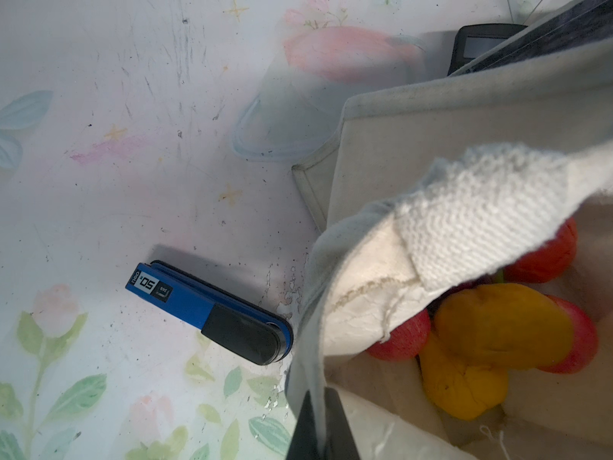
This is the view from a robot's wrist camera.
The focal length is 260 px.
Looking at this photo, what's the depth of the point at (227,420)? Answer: 23.2 centimeters.
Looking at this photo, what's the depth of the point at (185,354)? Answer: 24.4 centimeters.
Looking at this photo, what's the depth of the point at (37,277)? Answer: 26.0 centimeters.
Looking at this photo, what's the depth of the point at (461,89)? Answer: 9.8 centimeters.
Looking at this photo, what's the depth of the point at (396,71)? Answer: 31.7 centimeters.
